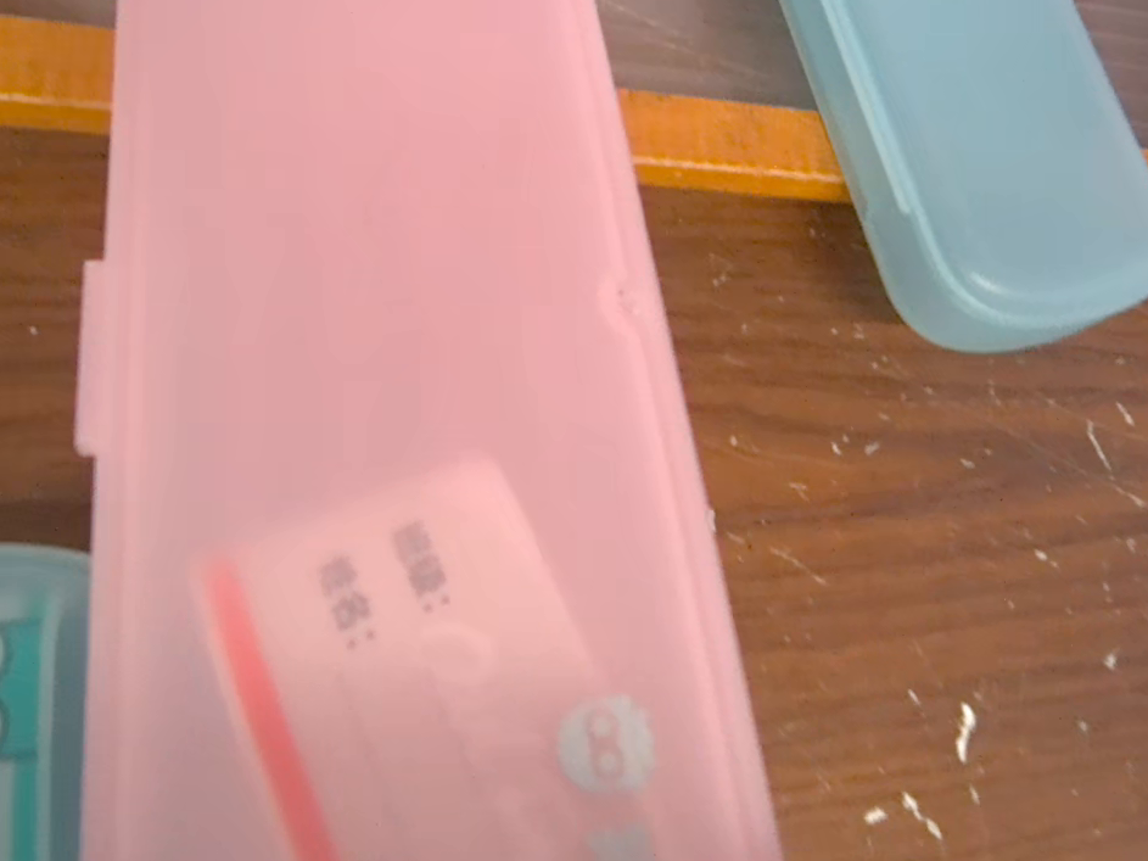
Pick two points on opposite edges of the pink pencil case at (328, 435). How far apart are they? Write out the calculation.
Physical size ≈ 7.8 cm
Edge pixels: (79, 435), (689, 435)
Size in pixels = 689 - 79 = 610 px
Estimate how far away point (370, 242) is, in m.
0.11
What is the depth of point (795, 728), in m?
0.20
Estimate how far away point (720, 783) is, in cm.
9.4
